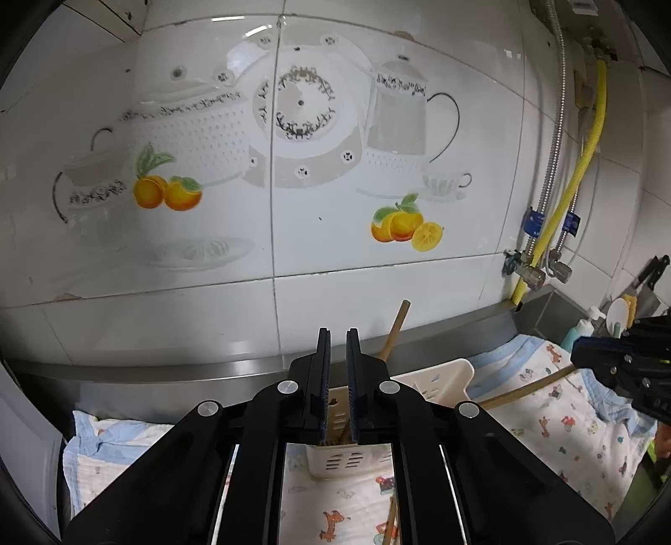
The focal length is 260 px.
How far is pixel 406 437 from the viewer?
5.8 cm

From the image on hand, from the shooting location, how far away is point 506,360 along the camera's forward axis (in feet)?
1.435

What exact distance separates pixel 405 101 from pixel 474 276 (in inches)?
10.85

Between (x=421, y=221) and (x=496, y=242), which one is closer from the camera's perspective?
(x=421, y=221)

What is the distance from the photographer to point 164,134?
0.498ft

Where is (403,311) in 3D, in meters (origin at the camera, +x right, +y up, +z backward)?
(0.058, -0.036, -0.225)

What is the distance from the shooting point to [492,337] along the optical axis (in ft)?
1.448

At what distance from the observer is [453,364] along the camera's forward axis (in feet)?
0.868

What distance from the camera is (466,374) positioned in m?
0.262

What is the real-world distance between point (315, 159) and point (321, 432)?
0.667 ft

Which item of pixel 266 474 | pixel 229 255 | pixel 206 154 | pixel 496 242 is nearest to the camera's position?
pixel 266 474

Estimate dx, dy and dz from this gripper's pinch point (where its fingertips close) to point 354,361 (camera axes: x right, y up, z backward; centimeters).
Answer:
(0.6, 0.0, 3.7)

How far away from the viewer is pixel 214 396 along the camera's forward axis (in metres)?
0.265

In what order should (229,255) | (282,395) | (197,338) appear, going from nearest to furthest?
(282,395) < (229,255) < (197,338)

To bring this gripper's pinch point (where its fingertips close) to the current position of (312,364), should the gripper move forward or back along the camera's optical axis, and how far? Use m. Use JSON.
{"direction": "back", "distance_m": 0.036}

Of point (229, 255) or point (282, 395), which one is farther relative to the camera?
point (229, 255)

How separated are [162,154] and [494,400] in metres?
0.385

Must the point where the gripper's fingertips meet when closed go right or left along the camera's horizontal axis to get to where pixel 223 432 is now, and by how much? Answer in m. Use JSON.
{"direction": "left", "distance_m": 0.035}

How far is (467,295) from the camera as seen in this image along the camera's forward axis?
1.243 ft

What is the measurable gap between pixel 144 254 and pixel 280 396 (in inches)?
8.20

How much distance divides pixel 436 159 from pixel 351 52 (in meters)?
0.143

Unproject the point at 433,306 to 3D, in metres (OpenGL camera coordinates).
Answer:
(0.140, -0.051, -0.358)

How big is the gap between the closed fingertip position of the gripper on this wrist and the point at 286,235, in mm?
133

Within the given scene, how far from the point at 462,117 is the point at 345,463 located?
1.301ft

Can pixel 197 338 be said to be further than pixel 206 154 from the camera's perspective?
Yes

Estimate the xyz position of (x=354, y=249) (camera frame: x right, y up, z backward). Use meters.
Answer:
(0.016, 0.023, -0.266)

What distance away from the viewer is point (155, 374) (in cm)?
23.9
